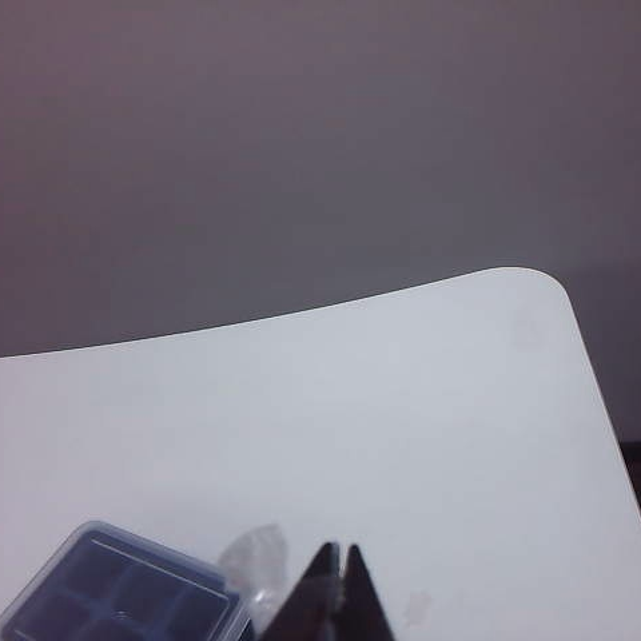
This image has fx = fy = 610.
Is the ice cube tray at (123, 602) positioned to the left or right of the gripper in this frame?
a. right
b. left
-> b
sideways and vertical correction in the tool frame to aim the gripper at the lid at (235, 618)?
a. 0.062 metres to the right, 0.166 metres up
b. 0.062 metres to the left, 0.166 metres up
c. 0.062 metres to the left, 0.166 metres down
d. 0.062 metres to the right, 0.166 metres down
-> c
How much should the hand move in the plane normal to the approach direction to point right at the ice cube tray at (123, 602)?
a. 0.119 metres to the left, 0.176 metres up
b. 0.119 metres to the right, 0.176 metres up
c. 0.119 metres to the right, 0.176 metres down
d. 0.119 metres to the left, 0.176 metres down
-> d
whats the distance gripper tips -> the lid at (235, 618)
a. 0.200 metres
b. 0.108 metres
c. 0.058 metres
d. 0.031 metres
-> a
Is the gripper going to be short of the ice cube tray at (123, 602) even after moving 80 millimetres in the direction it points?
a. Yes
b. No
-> a
